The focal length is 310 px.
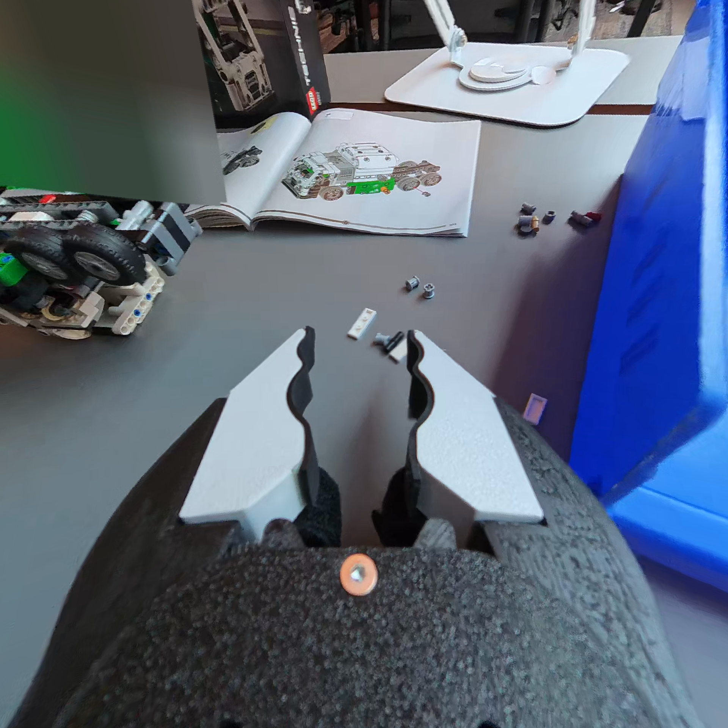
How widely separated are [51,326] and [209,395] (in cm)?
12.4

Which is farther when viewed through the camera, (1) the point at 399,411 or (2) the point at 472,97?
(2) the point at 472,97

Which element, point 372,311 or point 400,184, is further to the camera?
point 400,184

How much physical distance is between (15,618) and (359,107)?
0.520m

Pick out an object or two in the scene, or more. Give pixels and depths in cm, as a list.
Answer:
- open instruction booklet [354,177]: 28.3 cm
- white stand [508,79]: 32.9 cm
- blue bin [669,275]: 9.4 cm
- white plate [361,323]: 20.7 cm

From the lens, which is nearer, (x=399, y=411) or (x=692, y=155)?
(x=692, y=155)

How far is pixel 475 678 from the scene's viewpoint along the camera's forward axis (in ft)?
0.130

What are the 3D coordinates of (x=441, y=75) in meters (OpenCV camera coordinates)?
(0.094, -0.352, 0.372)

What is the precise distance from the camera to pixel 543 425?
15.8 cm

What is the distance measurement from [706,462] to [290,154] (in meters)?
0.399

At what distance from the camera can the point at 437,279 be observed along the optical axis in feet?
0.718

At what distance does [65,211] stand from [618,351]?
0.284m

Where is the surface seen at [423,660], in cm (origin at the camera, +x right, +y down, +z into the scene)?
(0.8, 4.0, 4.1)

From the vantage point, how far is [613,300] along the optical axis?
0.155 m

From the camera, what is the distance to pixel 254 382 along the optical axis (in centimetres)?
9.9

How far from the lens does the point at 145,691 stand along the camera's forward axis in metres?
0.039

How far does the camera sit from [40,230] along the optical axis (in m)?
0.144

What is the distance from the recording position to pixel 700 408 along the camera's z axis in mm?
59
